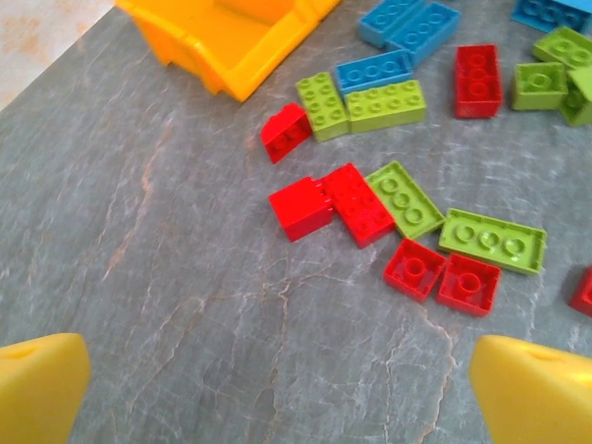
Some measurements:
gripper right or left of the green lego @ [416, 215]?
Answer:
Left
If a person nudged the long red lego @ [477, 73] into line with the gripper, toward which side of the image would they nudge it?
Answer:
Left
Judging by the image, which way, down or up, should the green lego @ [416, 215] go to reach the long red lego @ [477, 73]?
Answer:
Up
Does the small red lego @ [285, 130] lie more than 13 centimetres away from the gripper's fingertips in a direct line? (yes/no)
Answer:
Yes
